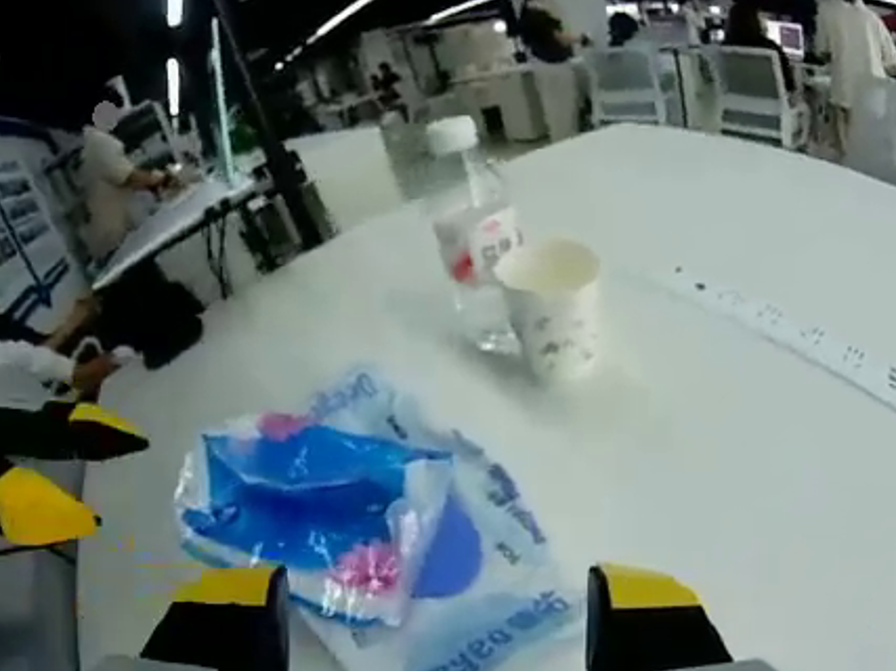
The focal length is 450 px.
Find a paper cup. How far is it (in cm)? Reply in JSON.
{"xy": [550, 279], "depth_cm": 27.4}
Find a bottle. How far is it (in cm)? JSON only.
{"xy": [471, 210], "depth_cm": 27.7}
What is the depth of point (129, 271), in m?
0.491
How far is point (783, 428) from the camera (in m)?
0.212
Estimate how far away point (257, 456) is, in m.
0.230
